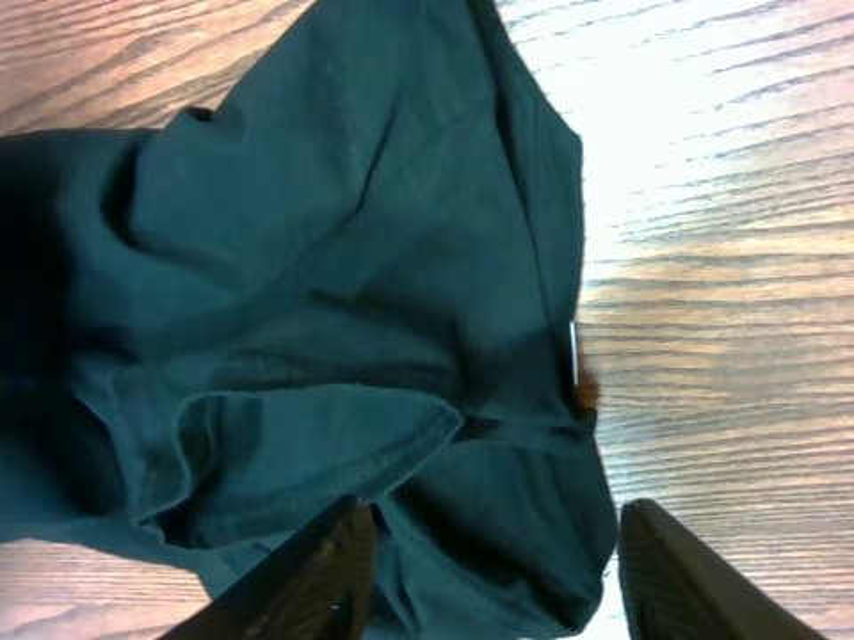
from the fingertips, is the fabric at pixel column 255, row 290 under 0.15 m away

nope

